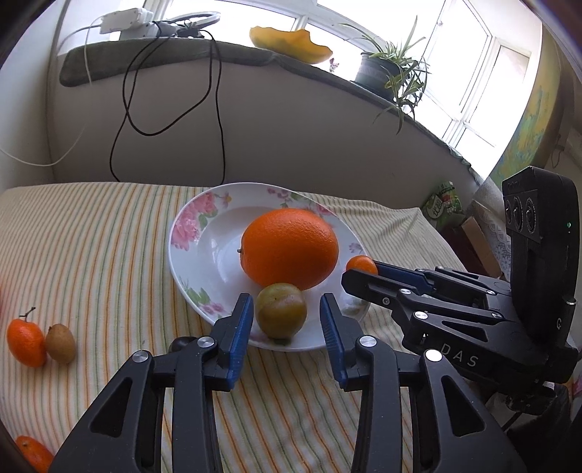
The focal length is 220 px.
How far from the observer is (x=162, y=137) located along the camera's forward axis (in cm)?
34.5

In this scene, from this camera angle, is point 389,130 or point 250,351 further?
point 389,130

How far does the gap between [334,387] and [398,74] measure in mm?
550

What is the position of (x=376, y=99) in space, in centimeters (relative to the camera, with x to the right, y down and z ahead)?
(20.9, -33.3, 41.2)

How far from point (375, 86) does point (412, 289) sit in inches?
21.36

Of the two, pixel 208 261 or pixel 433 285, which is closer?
pixel 433 285

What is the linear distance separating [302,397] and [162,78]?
0.469 m

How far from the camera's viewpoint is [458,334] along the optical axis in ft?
0.234

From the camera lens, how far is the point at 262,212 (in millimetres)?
235

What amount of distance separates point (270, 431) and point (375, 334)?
5.08 inches

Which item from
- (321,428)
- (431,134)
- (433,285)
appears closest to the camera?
(321,428)

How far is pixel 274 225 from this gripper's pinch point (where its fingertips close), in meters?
0.052

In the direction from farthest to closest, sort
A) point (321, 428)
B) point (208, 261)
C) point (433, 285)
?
point (208, 261) > point (433, 285) > point (321, 428)

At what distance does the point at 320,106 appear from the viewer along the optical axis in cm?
40.0

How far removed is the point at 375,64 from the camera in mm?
386

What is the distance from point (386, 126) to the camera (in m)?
0.472

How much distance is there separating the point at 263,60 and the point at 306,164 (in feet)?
0.861

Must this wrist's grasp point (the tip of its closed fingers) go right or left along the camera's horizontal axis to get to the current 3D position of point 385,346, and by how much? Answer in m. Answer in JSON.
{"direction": "right", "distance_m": 0.038}

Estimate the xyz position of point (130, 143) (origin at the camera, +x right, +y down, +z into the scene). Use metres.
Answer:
(-0.300, -0.191, 0.323)

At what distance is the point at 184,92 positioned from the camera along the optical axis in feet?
0.980

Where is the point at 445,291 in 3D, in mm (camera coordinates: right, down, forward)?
(120, 38, 136)

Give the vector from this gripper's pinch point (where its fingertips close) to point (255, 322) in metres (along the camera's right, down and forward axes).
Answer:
(-0.020, 0.018, 0.008)

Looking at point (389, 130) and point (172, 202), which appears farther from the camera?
point (389, 130)

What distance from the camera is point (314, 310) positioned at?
0.577 feet

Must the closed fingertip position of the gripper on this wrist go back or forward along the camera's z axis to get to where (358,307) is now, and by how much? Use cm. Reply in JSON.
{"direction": "forward", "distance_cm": 3.7}

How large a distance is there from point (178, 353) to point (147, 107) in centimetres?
41.5

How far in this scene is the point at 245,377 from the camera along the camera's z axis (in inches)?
5.10
